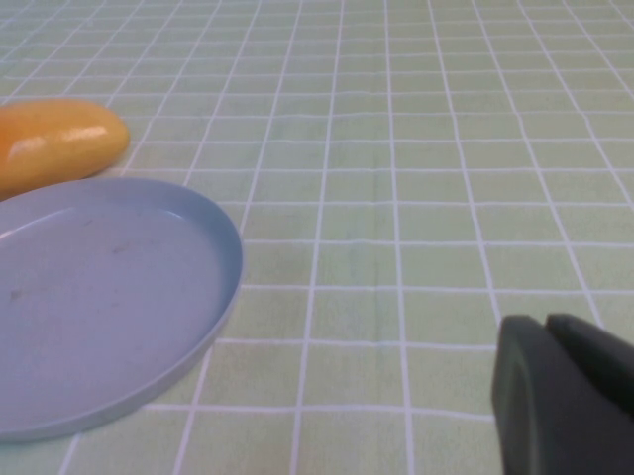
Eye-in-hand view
Input: Now find how far the point at (64, 257) is from the point at (30, 39). Give it in centimeters.
Output: 42.1 centimetres
Input: Estimate the distance between the camera and the point at (444, 279). Give it in centimeters.
Output: 35.1 centimetres
Input: Let me know the depth of the point at (64, 257). Give it in centimeters.
Output: 37.1 centimetres
Input: So how far is the point at (444, 279) from the point at (488, 216)? Give it in centimeters.
Output: 7.3 centimetres
Input: From the point at (289, 429), how far is the point at (163, 233)? Give it in centimeters.
Output: 16.7 centimetres
Input: So how far away from us is the point at (289, 429) in this picture? Give it in centimeters.
Output: 27.5 centimetres
Input: The point at (615, 122) vs the point at (163, 233): how much deeper into the scene is the first? Give it in centimeters.
Output: 10.9 centimetres
Input: Please tell me the depth of the point at (30, 39) as seen from the camera. Give it in centimeters.
Output: 67.5 centimetres
